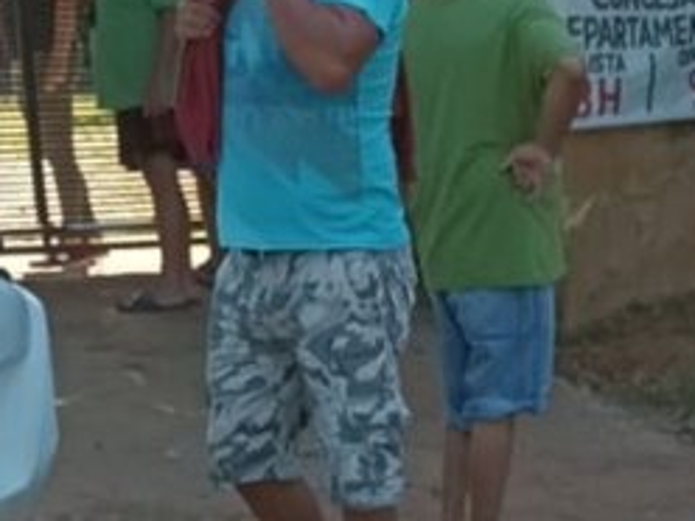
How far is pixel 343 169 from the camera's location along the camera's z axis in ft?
19.2

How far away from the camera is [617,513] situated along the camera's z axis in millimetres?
9078

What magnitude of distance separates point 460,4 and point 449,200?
1.66 feet

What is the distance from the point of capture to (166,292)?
11379 millimetres

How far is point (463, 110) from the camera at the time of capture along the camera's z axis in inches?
298

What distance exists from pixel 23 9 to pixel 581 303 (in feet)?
10.3

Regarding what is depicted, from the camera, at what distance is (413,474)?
372 inches

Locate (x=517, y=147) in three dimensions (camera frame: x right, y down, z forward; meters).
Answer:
(0.43, -0.29, 7.56)

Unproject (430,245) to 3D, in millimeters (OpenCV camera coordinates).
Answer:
(211, -39, 7584)

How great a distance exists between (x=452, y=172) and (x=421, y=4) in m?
0.46

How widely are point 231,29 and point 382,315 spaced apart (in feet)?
2.12

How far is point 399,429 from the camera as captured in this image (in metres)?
5.94

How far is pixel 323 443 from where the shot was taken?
19.5ft

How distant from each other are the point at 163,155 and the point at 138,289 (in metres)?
0.60

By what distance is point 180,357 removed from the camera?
10.7m

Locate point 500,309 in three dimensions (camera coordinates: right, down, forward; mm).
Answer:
(387, 125, 7541)

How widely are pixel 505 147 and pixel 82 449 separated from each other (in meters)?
2.51

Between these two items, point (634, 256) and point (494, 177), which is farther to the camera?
point (634, 256)

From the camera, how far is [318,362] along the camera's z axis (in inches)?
231
